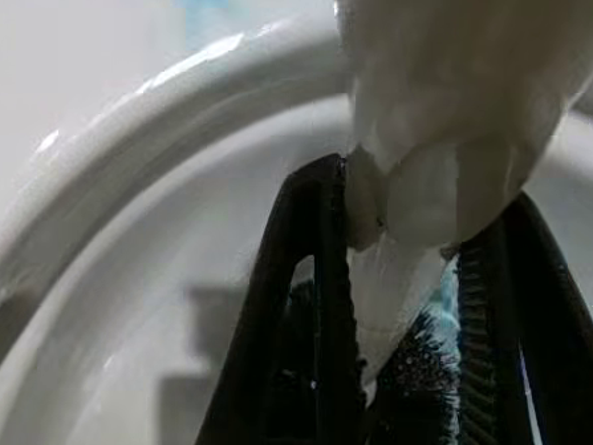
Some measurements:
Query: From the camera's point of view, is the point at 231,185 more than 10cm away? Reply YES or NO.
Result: YES
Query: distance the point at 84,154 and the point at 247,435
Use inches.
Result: 5.4
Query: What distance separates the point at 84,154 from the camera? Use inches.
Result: 8.2
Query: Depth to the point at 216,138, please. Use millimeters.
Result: 253
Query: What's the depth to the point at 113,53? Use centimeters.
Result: 20.8
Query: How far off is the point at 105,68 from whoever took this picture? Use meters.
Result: 0.208
